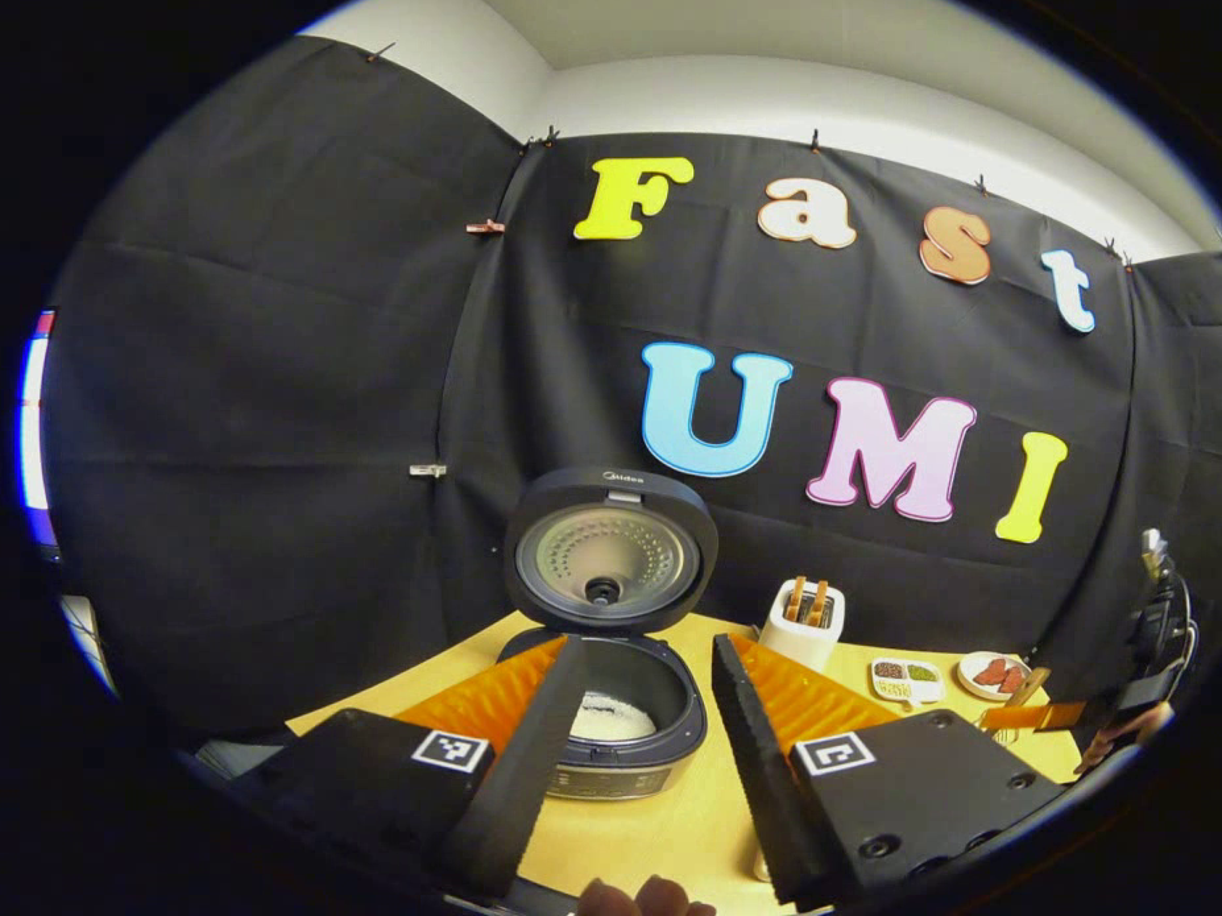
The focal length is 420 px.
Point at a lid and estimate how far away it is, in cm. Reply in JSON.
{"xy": [608, 529], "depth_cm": 43.1}
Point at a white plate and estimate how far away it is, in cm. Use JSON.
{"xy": [972, 667], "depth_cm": 59.9}
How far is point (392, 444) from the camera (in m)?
0.836
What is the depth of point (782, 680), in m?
0.103
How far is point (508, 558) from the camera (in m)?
0.422
